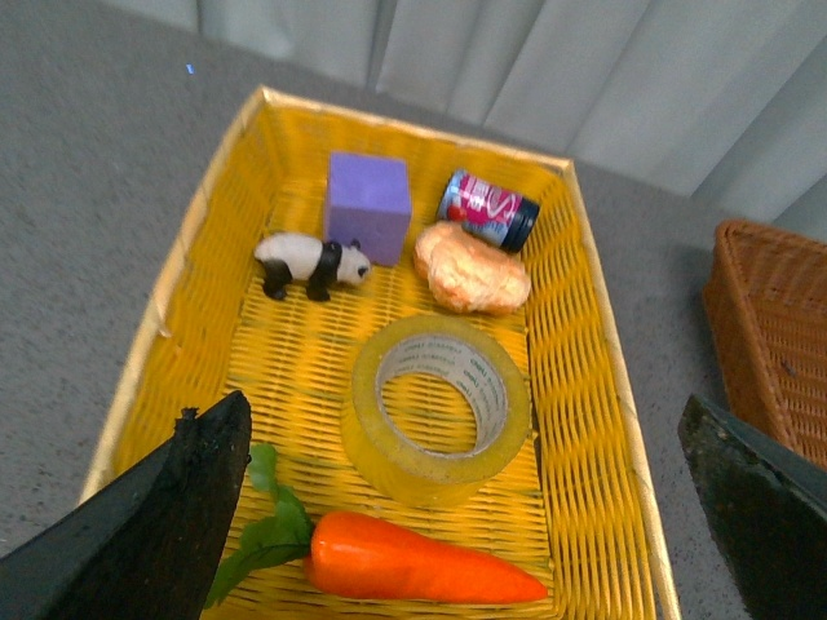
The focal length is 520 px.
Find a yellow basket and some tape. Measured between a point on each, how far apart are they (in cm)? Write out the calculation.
Yellow basket: pixel (570, 510), depth ≈ 31.9 cm
Tape: pixel (443, 348), depth ≈ 33.9 cm
Offset in the image plane ≈ 12.7 cm
Depth offset = 33.9 − 31.9 = 2.0 cm
Total distance = √(offset in the image plane² + depth offset²) = √(12.7² + 2.0²) = 12.9 cm
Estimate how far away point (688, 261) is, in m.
0.53
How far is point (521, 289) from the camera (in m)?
0.38
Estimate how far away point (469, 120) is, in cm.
57.8
